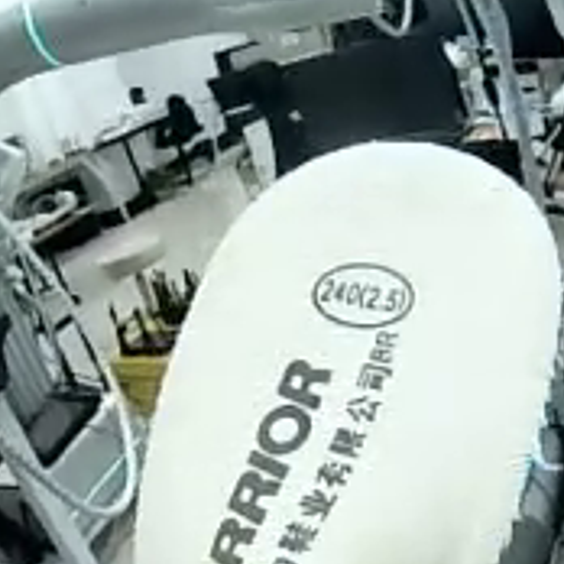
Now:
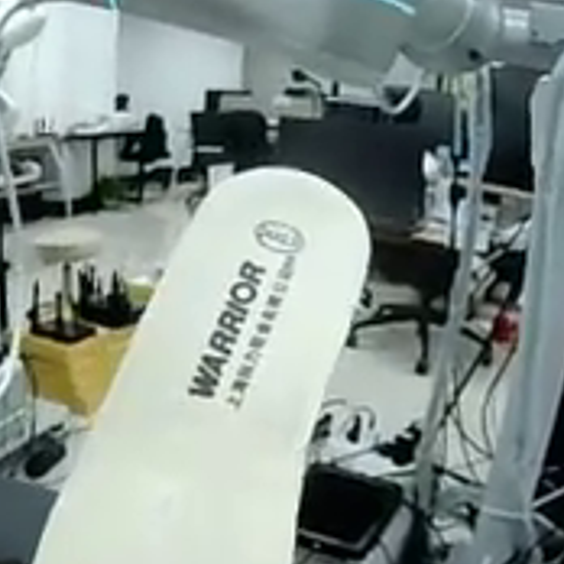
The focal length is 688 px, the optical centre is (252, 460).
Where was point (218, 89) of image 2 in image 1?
[224, 48]
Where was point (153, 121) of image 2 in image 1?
[175, 102]
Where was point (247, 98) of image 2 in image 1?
[256, 49]
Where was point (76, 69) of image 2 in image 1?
[78, 83]
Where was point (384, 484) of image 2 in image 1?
hidden
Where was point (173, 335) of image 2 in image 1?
moved
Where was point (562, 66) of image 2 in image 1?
out of view
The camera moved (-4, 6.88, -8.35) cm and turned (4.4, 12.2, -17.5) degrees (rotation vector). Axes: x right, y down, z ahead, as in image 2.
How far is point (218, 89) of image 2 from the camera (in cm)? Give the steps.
Same point in image 1: (224, 48)
Lens distortion: too large to triangulate
Depth by eye ≈ 597.3 cm
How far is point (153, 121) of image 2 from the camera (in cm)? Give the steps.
Same point in image 1: (175, 102)
Lens distortion: too large to triangulate
Depth by eye ≈ 584.5 cm
